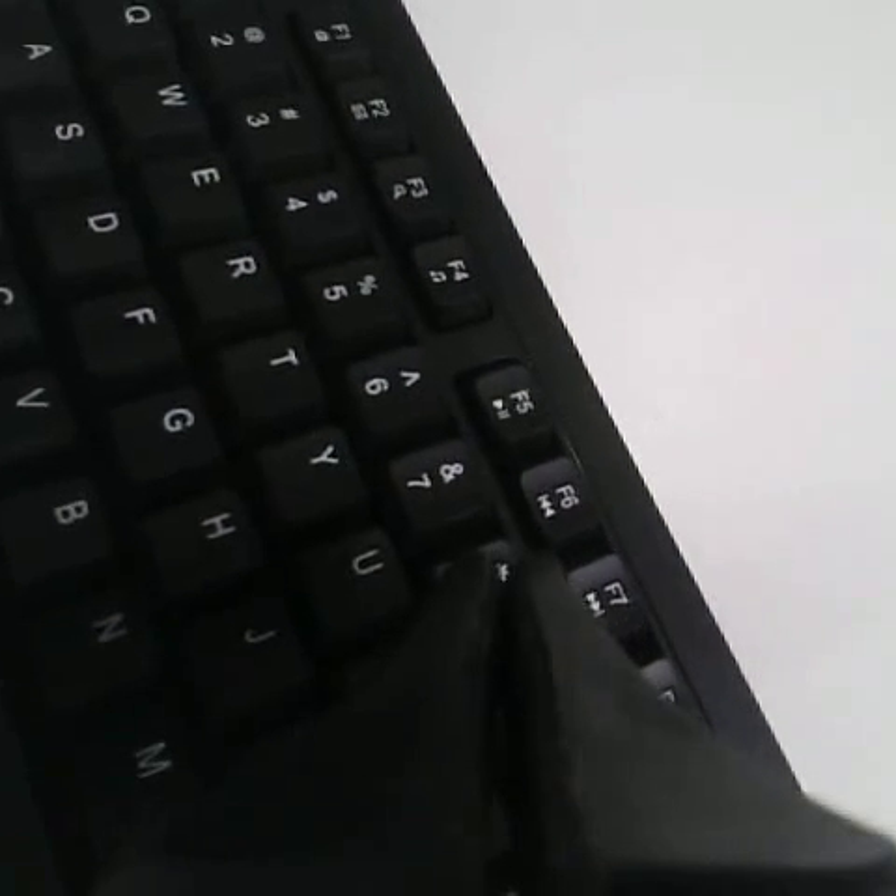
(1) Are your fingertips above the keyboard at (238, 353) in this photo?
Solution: Nope.
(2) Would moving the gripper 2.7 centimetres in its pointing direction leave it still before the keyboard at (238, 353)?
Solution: yep
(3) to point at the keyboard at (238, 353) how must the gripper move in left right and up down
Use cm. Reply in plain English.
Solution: Correction is 4.4 centimetres left and 2.8 centimetres up.
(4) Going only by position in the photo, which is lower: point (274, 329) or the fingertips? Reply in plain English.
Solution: In the photo, the fingertips appear lower than point (274, 329).
